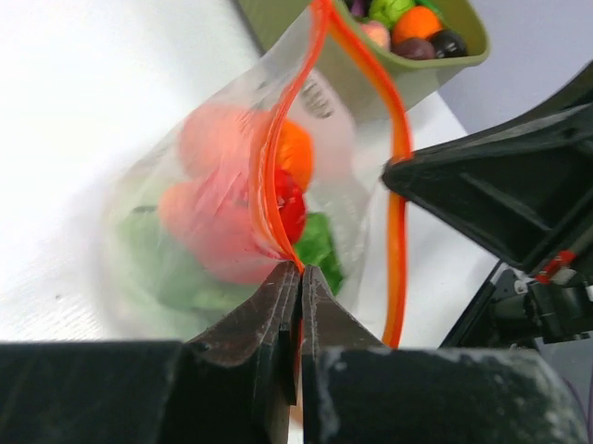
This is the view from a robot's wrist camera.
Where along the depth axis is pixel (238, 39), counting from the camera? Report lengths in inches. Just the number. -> 21.6
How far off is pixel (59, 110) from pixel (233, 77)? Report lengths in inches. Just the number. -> 8.2
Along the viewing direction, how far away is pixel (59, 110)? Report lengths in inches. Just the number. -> 15.7
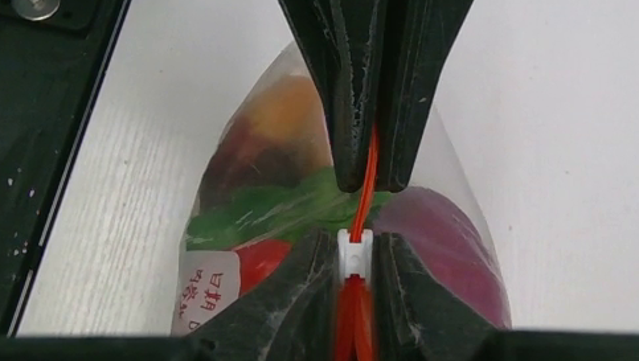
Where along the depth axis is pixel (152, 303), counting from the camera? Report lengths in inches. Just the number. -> 14.2
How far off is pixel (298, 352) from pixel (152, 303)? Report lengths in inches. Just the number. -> 12.0
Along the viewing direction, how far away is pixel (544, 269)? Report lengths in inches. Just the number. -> 15.7
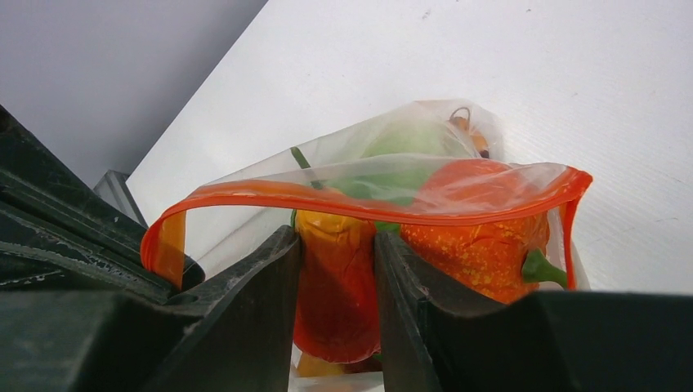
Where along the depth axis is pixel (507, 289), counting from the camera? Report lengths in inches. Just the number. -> 5.2
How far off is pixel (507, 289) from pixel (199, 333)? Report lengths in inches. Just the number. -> 4.7
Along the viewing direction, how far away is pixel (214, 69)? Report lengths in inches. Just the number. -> 23.1
